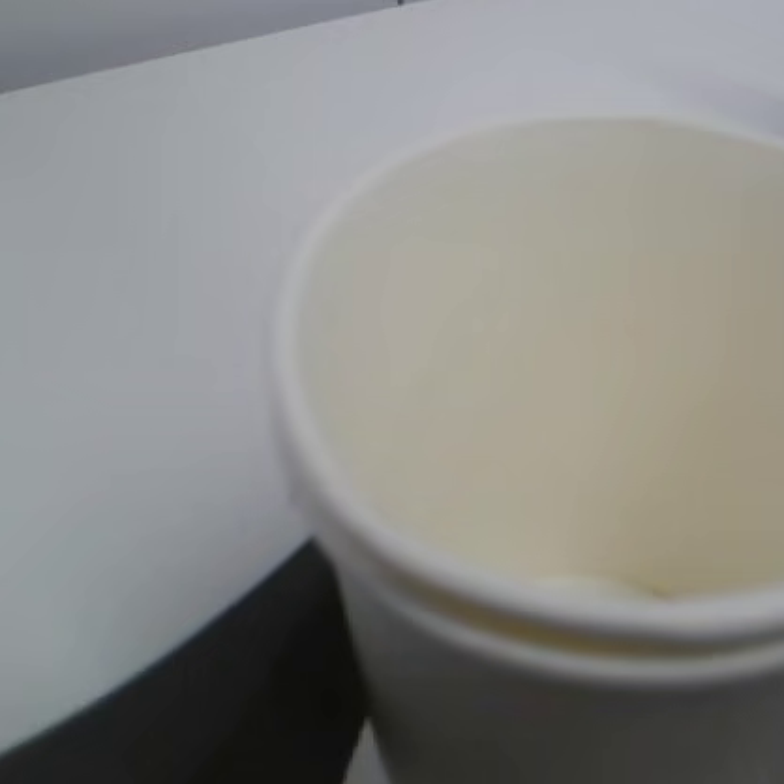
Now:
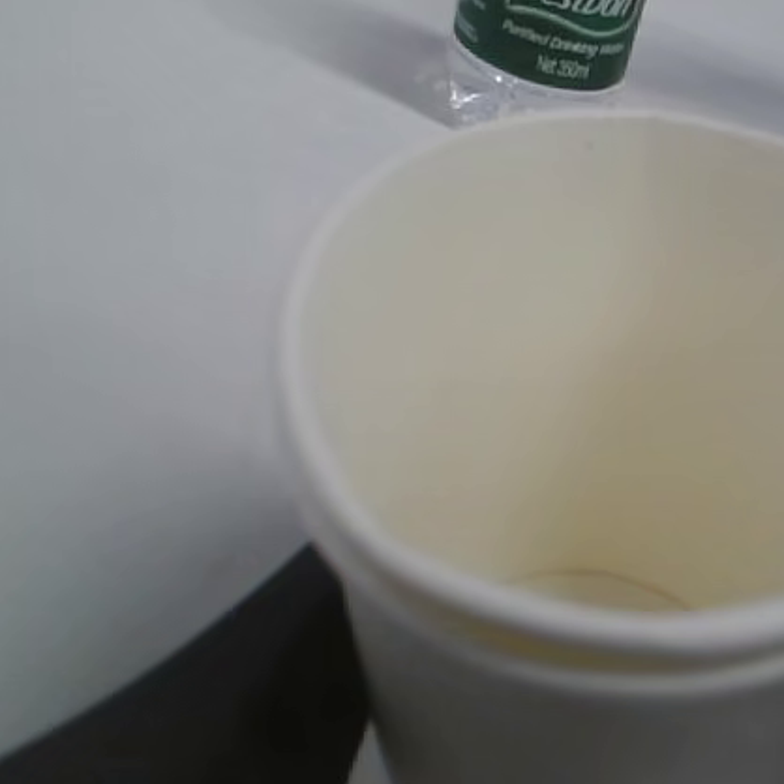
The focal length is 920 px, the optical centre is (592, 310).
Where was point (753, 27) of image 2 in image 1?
out of view
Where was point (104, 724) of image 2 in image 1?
on the gripper
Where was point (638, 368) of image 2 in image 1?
out of view
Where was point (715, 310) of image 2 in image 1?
out of view
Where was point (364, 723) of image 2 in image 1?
on the gripper
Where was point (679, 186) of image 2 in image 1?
out of view
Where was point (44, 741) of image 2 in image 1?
on the gripper
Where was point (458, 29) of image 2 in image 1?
out of view
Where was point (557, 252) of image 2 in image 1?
out of view
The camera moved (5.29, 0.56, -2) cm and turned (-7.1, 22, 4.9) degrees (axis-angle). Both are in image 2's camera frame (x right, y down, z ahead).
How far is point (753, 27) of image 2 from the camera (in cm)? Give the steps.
Same point in image 1: out of view, so can't triangulate
Depth by eye ≈ 44.6 cm
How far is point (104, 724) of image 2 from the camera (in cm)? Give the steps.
Same point in image 1: it moves with the camera, so can't triangulate
Depth by eye ≈ 7.2 cm
